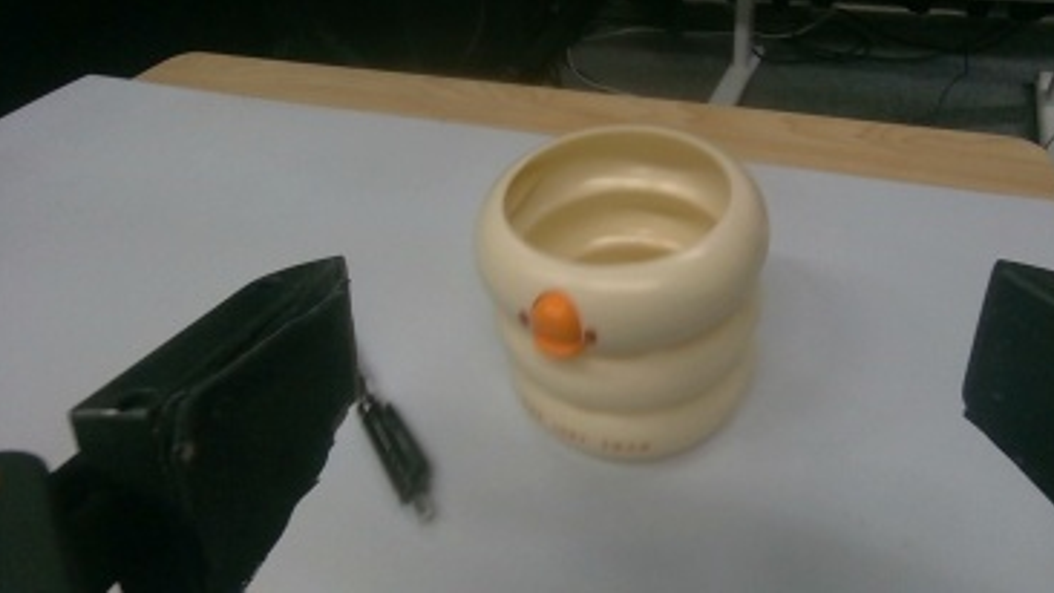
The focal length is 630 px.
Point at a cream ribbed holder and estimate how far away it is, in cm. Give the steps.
Position in the image: (623, 225)
Edge pixels: (622, 128), (622, 456)
Size in pixels = 456 − 128 = 328 px
Real size ≈ 12.5 cm
Distance from the camera = focal length × real size ÷ size in pixels = 630 × 12.5 ÷ 328 = 24.0 cm
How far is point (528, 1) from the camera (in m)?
1.731
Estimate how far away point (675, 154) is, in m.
0.243
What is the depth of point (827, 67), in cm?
175.6
